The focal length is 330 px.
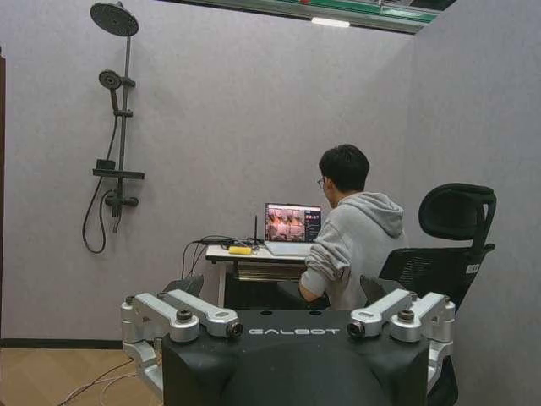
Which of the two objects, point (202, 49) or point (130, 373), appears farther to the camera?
point (202, 49)

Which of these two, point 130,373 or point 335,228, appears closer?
point 335,228

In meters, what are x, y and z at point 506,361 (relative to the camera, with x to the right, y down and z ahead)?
(0.978, 0.638, 1.344)

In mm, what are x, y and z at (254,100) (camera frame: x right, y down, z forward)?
(-78, -664, 2092)

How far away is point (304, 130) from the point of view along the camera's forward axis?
2.139 metres

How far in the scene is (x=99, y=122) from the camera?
1992 mm

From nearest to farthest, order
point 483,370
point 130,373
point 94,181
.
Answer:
1. point 483,370
2. point 130,373
3. point 94,181

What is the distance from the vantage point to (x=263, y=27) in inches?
81.68

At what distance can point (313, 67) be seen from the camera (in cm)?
212.4

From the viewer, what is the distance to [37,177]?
1.967 metres

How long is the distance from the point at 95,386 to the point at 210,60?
1944mm

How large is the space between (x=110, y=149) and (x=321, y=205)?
1.362 m

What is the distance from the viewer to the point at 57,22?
193.7 cm

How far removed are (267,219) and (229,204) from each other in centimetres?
31.4

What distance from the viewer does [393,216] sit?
3.851 feet

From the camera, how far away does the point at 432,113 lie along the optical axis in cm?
193.9

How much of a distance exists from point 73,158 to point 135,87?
22.52 inches

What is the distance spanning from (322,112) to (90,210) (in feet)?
5.155

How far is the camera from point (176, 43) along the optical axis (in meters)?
2.019

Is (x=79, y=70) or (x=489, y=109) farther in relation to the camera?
(x=79, y=70)

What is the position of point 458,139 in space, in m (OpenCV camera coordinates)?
(0.988, -0.338, 1.701)

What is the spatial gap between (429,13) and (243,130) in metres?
3.373

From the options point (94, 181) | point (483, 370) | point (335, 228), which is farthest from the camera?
point (94, 181)
